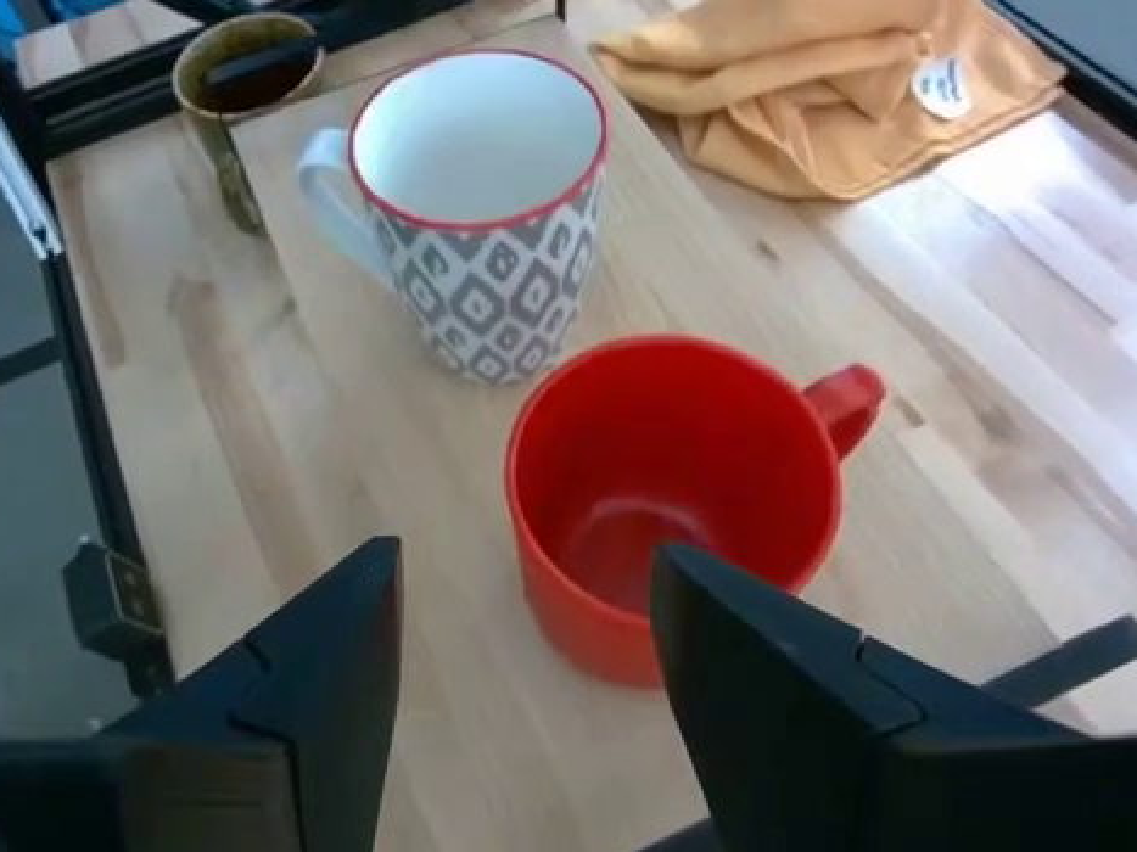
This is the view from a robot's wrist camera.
the white mug at (466, 149) width across	4 in.
3D dist the white mug at (466, 149) to the handle at (846, 398)	6 in.
camera-to-white mug at (466, 149) distance	11 in.
